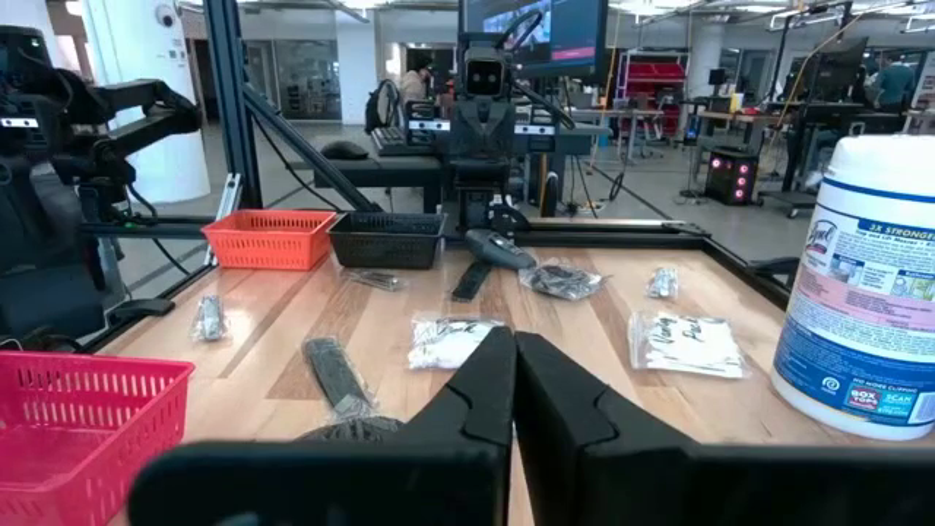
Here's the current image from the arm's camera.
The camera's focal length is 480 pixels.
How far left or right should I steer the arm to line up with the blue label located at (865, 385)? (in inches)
right: 11
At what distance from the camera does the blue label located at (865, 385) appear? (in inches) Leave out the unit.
13
